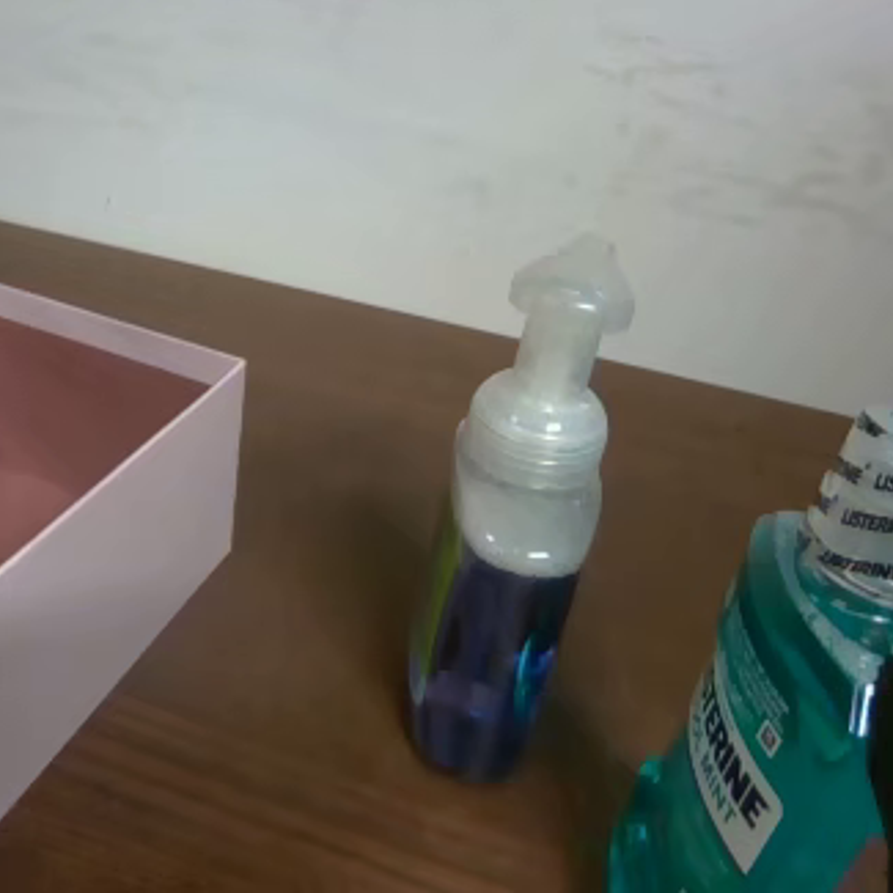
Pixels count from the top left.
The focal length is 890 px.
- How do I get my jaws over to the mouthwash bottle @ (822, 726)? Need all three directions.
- right: 9.0 cm; down: 6.3 cm; forward: 6.3 cm
